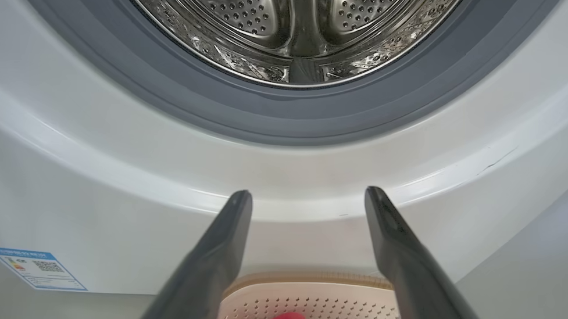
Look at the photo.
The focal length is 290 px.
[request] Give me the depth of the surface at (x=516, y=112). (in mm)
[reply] 195
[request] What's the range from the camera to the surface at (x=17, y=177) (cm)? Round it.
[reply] 22
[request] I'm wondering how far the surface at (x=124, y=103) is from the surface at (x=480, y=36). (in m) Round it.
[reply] 0.23
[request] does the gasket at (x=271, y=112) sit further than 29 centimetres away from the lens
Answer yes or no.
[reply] no
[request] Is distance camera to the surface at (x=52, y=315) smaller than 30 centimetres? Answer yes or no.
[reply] no
